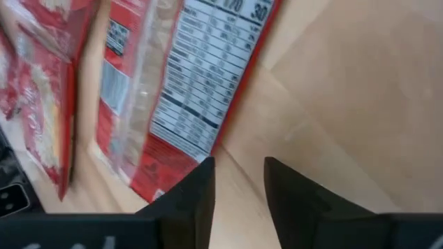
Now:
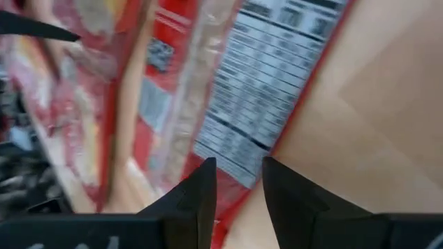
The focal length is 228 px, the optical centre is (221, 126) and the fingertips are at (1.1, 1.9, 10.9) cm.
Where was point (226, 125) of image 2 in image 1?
[179, 105]
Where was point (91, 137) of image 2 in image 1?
[52, 118]
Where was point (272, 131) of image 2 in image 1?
[220, 109]
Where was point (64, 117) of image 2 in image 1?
[23, 98]
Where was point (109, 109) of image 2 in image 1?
[69, 88]
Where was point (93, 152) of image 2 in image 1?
[55, 133]
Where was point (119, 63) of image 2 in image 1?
[78, 42]
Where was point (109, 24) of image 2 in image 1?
[66, 0]
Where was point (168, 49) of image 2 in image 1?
[125, 31]
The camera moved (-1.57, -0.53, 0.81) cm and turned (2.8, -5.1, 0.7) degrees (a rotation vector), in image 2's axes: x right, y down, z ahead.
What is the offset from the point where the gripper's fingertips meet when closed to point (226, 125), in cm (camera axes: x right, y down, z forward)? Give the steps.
In image 1: (179, 105)
Lens distortion: small
Corrected for the turn = (179, 105) rotated by (-2.8, 5.1, -0.7) degrees = (200, 117)
Parallax in x = 200 - 226 = -26 px
Pixels from centre = 200 - 221 = -21 px
Depth = (focal length × move right - pixels from centre × move ahead) / parallax = (228 × (-1.57) - (-21) × 0.81) / (-26) = (-357.96 - (-17.01)) / (-26) = -340.95 / (-26) = 13.1 cm
Right of the camera = (x - centre x) × depth / focal length = (226 - 221) × 13.1 / 228 = 0.3 cm
Down from the camera = (y - centre y) × depth / focal length = (125 - 126) × 13.1 / 228 = -0.1 cm
Offset = (right, down, depth) - fingertips = (0.3, -0.1, 13.1) - (1.1, 1.9, 10.9) = (-0.8, -2.0, 2.2) cm
Between the fingers? no
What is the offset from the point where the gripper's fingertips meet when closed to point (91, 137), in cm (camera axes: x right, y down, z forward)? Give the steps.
In image 1: (52, 118)
Lens distortion: small
Corrected for the turn = (52, 118) rotated by (-2.8, 5.1, -0.7) degrees = (82, 131)
Parallax in x = 82 - 91 = -9 px, too small to triangulate
Depth ≈ 22.9 cm
Right of the camera = (x - centre x) × depth / focal length = (91 - 221) × 22.9 / 228 = -13.1 cm
Down from the camera = (y - centre y) × depth / focal length = (137 - 126) × 22.9 / 228 = 1.1 cm
Offset = (right, down, depth) - fingertips = (-13.1, 1.1, 22.9) - (1.1, 1.9, 10.9) = (-14.2, -0.8, 12.0) cm
Between the fingers? no
